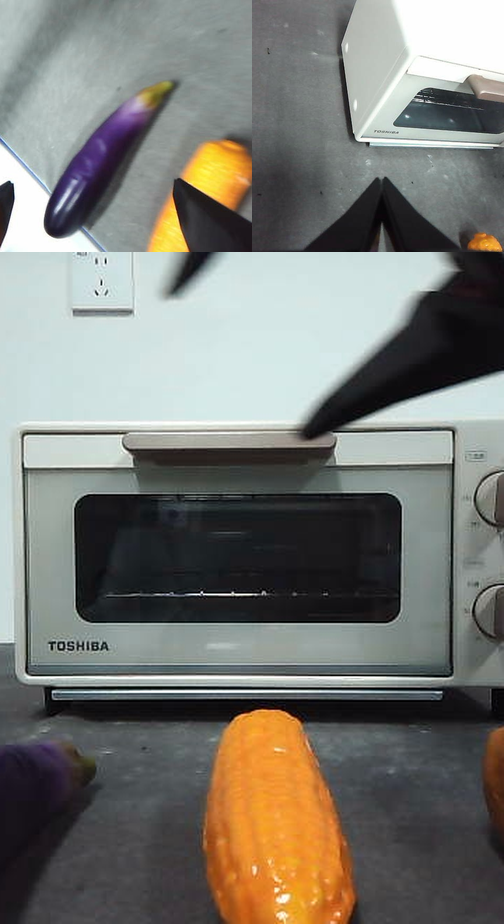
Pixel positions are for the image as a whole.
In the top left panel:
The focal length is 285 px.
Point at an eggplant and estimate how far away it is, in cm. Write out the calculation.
Pixel: (101, 162)
Edge pixels: (49, 234), (148, 87)
Span in pixels = √((148 - 49)² + (234 - 87)²) = 177 px
True span ≈ 18.1 cm
Distance from the camera = focal length × true span / span in pixels = 285 × 18.1 / 177 = 29.1 cm
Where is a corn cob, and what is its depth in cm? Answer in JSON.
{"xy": [219, 174], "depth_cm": 22.5}
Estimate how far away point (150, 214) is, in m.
0.28
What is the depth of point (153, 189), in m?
0.29
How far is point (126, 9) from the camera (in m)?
0.35
